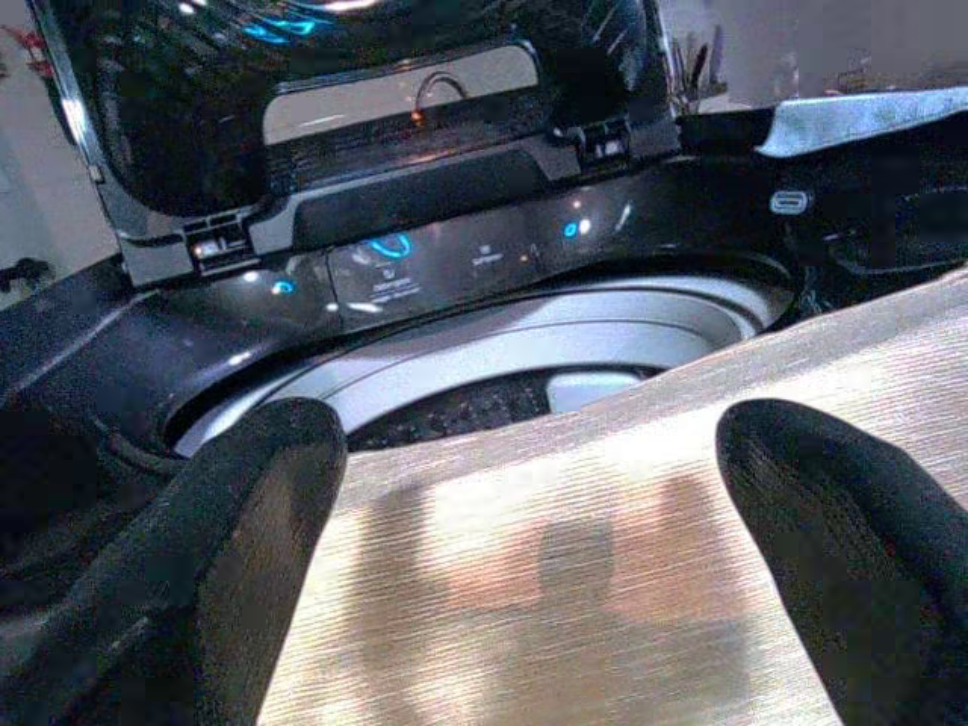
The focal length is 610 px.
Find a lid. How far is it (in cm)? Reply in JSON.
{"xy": [223, 114], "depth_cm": 46.9}
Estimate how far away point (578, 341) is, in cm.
67.6
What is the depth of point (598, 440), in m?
0.156
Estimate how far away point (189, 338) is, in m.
0.494
